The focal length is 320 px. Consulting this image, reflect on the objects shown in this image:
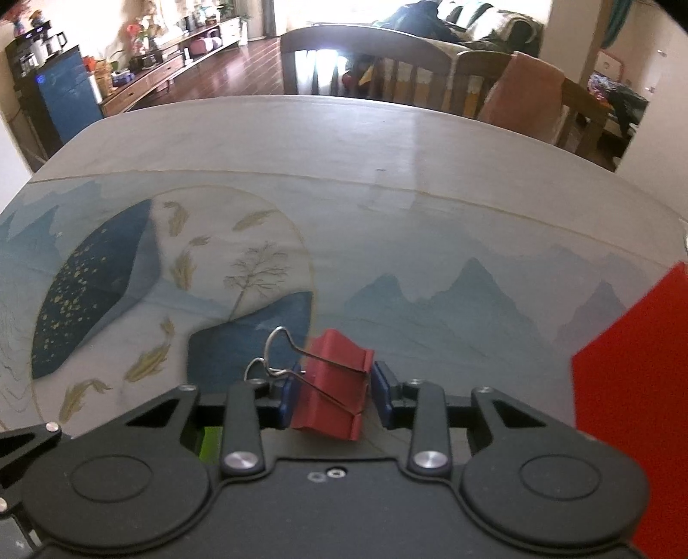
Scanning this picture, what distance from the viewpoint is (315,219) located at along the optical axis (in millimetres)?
233

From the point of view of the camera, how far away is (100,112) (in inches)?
61.29

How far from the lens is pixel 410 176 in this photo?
265 millimetres

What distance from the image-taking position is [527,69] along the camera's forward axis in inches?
20.81

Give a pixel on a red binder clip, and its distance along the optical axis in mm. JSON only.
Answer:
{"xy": [331, 385], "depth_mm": 133}

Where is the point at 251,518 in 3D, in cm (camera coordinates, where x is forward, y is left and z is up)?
(4.2, 1.4, -3.6)

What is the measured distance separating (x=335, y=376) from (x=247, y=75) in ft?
10.53

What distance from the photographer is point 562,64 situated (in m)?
1.06

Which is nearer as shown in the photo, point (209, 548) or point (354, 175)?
point (209, 548)

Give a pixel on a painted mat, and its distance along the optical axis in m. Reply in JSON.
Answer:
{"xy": [387, 241], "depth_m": 0.222}

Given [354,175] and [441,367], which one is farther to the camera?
[354,175]

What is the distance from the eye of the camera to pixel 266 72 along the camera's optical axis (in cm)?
240.7

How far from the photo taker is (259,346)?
0.18 metres

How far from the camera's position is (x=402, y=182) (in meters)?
0.26

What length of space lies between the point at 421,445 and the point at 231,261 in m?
0.18

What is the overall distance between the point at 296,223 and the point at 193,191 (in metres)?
0.11

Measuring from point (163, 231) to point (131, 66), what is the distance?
116.61 inches

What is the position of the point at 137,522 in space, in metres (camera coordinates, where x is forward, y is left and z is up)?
(0.035, 0.032, -0.037)

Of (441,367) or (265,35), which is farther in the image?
(265,35)
